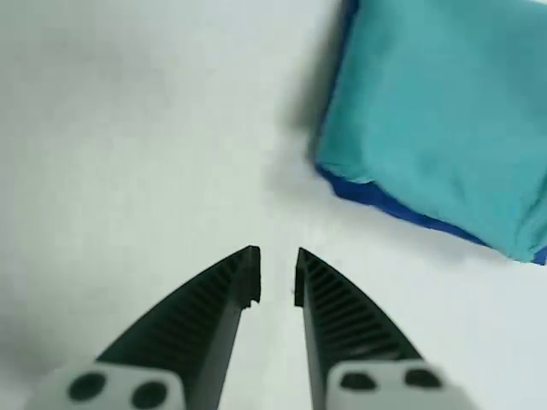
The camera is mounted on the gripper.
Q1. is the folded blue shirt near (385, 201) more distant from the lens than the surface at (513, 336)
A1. No.

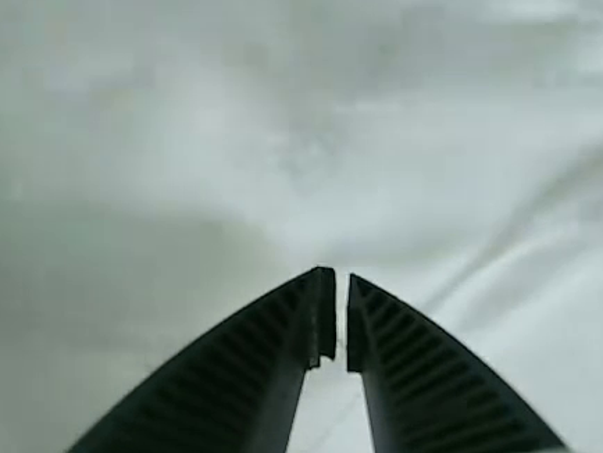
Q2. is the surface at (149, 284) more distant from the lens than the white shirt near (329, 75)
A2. Yes.

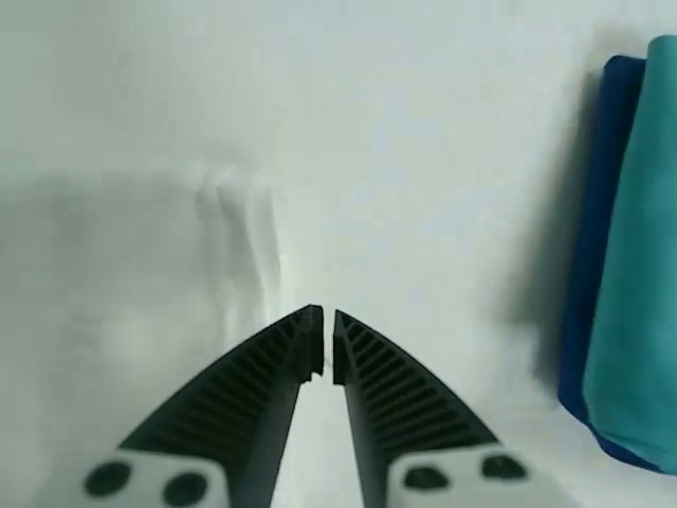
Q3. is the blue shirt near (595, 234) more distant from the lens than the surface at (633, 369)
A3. Yes.

